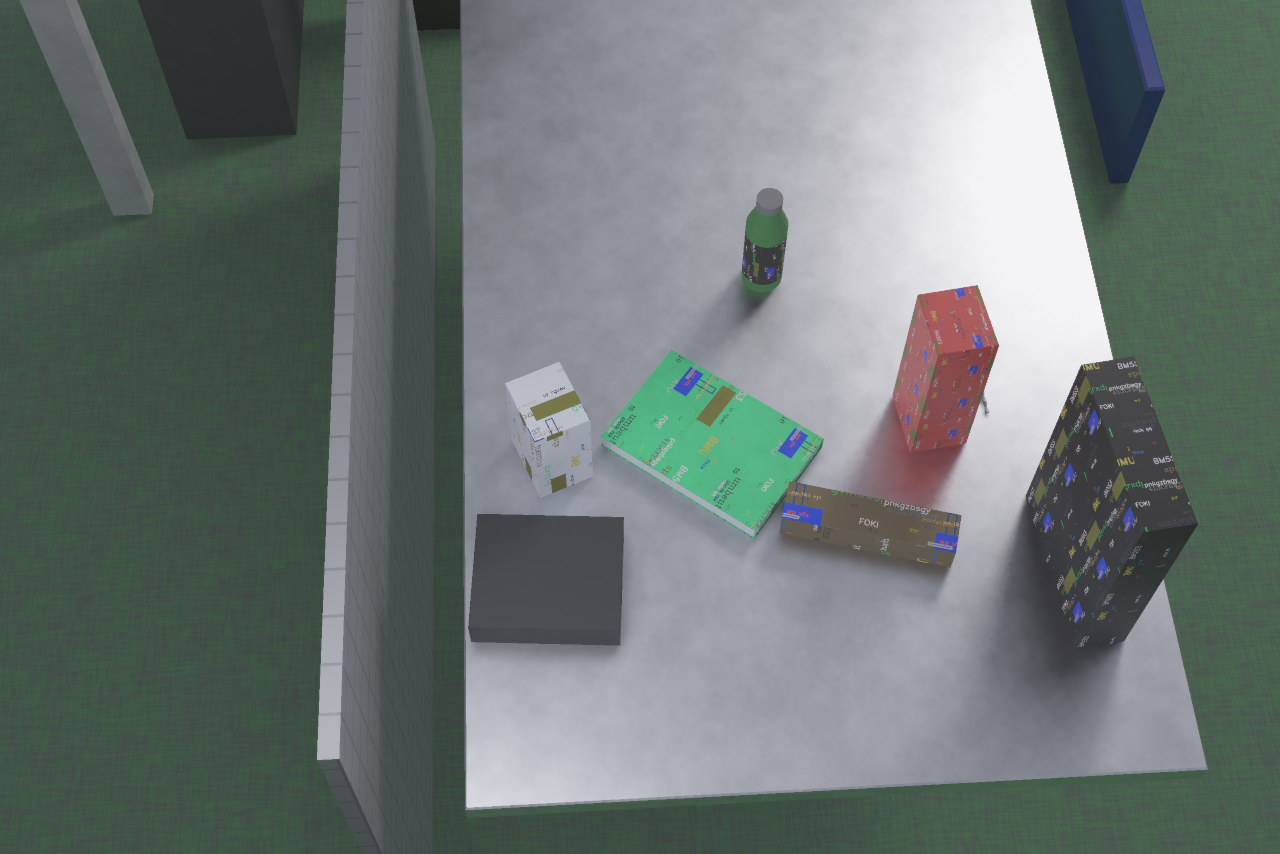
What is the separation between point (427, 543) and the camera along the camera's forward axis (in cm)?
244.8

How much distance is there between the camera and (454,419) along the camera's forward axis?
264.8cm

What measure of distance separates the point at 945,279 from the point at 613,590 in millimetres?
581

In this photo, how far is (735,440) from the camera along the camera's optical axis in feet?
6.270

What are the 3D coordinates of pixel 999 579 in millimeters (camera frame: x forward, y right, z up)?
(1849, 389, -165)

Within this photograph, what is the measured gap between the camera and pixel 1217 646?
2461 mm

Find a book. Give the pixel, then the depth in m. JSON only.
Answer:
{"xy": [712, 443], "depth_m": 1.909}

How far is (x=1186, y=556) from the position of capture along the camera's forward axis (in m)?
2.533

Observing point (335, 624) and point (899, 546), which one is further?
point (899, 546)

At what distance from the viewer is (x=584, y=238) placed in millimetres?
2076

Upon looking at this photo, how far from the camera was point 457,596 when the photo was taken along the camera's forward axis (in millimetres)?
2498

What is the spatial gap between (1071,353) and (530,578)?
0.692m

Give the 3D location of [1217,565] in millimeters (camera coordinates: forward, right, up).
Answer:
(2525, 853, -205)

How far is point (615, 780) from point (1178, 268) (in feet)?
4.996

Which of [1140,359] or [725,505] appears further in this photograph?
[1140,359]

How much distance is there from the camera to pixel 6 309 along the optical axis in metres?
2.749

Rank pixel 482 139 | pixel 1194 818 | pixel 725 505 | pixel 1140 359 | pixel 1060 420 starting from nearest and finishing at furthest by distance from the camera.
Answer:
1. pixel 1060 420
2. pixel 725 505
3. pixel 482 139
4. pixel 1194 818
5. pixel 1140 359

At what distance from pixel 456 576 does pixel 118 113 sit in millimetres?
905
